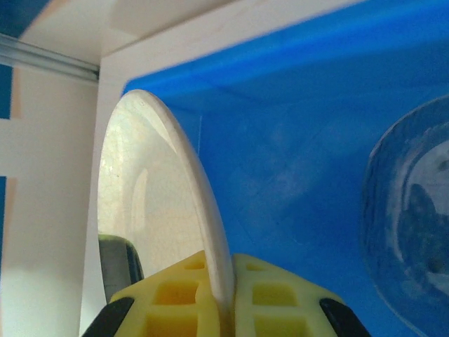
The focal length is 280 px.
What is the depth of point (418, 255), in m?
0.17
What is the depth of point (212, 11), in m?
0.33
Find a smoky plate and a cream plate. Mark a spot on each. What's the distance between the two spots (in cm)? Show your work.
Smoky plate: pixel (406, 224), depth ≈ 17.7 cm
Cream plate: pixel (161, 211), depth ≈ 14.5 cm
Difference in the image plane ≈ 15.2 cm
Depth difference = 17.7 − 14.5 = 3.2 cm
Distance = √(difference in the image plane² + depth difference²) = √(15.2² + 3.2²) = 15.5 cm
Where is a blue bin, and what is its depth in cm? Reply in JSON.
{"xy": [302, 126], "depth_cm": 23.3}
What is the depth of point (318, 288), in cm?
6.8
